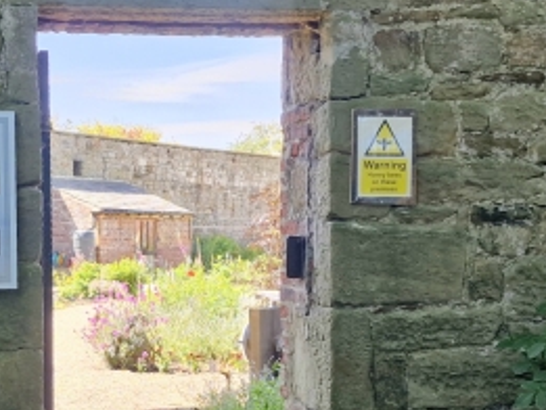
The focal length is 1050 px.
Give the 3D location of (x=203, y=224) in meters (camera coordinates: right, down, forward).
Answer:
(-1.71, 0.49, 25.72)

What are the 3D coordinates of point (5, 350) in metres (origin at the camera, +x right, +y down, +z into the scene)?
(-1.03, 0.56, 3.93)

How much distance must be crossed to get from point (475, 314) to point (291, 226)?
910 mm

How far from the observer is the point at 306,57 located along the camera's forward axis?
175 inches

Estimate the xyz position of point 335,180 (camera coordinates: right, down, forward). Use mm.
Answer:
(239, -91, 4191)

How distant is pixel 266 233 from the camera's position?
39.6 feet

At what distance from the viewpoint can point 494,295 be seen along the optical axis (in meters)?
4.34

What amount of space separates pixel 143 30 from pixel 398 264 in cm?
141

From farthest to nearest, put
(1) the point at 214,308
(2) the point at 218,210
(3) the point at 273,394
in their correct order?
(2) the point at 218,210, (1) the point at 214,308, (3) the point at 273,394

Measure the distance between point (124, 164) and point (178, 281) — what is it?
15010mm

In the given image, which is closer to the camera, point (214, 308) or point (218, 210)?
point (214, 308)

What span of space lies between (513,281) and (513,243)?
15 centimetres

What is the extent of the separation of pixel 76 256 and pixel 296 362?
1653 centimetres

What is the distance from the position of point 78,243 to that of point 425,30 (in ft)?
54.9

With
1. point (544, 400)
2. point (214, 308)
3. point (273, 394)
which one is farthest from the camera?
point (214, 308)

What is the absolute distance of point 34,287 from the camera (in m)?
3.95

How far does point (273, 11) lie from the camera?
165 inches

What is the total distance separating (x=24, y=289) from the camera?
12.9 feet

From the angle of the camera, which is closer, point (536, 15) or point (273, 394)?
point (536, 15)

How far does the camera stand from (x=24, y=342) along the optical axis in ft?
12.9

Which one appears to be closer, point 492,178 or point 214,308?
point 492,178

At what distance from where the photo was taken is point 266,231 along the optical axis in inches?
479

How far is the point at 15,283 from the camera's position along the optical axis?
3904 mm
